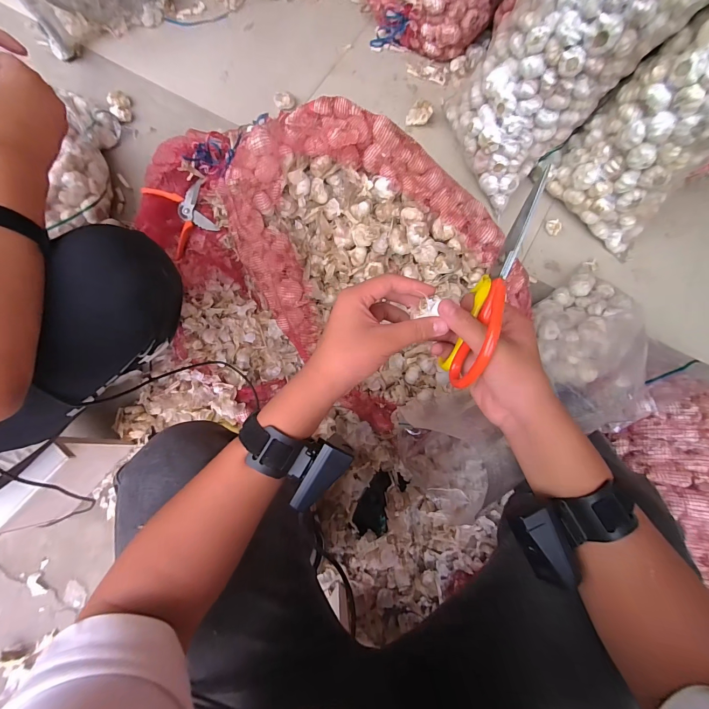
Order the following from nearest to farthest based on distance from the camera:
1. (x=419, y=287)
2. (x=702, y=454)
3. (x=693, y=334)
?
(x=419, y=287) < (x=702, y=454) < (x=693, y=334)

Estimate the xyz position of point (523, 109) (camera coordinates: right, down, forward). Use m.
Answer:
(0.393, -0.568, 0.752)

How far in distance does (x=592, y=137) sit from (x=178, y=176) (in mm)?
1023

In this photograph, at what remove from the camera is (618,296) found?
81.6cm

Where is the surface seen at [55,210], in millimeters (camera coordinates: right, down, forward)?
(-729, -350, 790)

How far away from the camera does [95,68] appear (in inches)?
37.79

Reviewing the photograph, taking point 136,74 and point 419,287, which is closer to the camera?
point 419,287

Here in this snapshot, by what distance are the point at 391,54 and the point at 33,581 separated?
5.396ft

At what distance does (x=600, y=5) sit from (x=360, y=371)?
2.783 ft

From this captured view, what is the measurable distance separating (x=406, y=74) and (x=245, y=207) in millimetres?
768

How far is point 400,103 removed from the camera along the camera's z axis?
0.983 metres

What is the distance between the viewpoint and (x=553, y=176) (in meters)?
0.852

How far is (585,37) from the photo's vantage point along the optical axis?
2.062 ft

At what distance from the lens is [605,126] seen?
2.468ft

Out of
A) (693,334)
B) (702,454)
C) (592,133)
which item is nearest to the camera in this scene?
(702,454)

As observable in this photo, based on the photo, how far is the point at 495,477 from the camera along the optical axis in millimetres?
395

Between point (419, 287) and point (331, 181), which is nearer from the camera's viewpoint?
point (419, 287)

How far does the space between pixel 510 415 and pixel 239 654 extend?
0.339 m

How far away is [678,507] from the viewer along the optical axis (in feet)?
1.929

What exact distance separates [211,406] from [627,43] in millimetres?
1091

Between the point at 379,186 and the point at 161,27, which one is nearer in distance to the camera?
the point at 379,186

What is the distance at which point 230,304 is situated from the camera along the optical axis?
2.503 ft

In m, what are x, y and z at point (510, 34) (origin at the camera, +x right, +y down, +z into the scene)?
(0.344, -0.706, 0.715)
